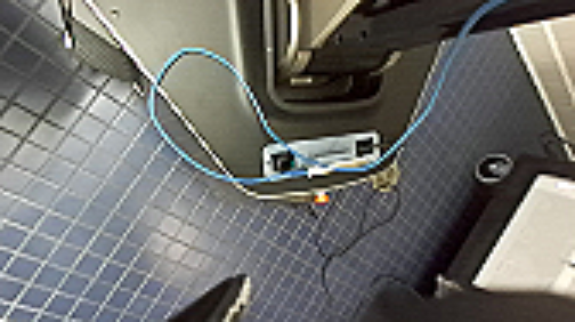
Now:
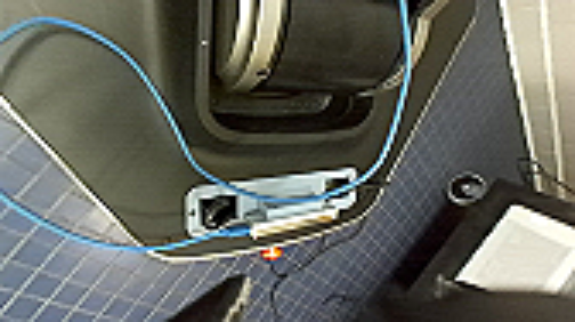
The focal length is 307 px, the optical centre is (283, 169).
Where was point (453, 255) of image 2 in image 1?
[488, 228]
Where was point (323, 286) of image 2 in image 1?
[368, 268]
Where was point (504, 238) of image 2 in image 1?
[535, 205]
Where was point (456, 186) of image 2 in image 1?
[484, 167]
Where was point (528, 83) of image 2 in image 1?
[538, 63]
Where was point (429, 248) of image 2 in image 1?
[467, 231]
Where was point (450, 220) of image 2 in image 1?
[481, 200]
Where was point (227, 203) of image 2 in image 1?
[288, 158]
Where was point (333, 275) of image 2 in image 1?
[376, 258]
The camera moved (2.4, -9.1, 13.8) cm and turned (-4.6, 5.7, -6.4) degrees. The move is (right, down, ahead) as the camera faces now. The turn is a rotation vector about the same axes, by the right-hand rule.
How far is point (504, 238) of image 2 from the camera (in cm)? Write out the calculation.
In image 1: (535, 205)
Lens distortion: small
Corrected for the turn = (535, 205) rotated by (4.6, -5.7, 6.4) degrees = (482, 203)
Shift in y = 203 - 238 = -35 px
Pixels from centre = 203 - 169 = 34 px
Depth = (focal length * move down - pixels from centre * move ahead) / shift = (307 * (-9.1) - 34 * 13.8) / (-35) = (-2793.7 - 469.2) / (-35) = -3262.9 / (-35) = 93.2 cm
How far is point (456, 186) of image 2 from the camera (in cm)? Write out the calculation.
In image 1: (484, 167)
Lens distortion: small
Corrected for the turn = (484, 167) rotated by (4.6, -5.7, 6.4) degrees = (443, 163)
Shift in y = 163 - 186 = -23 px
Pixels from centre = 163 - 169 = -6 px
Depth = (focal length * move down - pixels from centre * move ahead) / shift = (307 * (-9.1) - (-6) * 13.8) / (-23) = (-2793.7 - (-82.8)) / (-23) = -2710.9 / (-23) = 117.9 cm
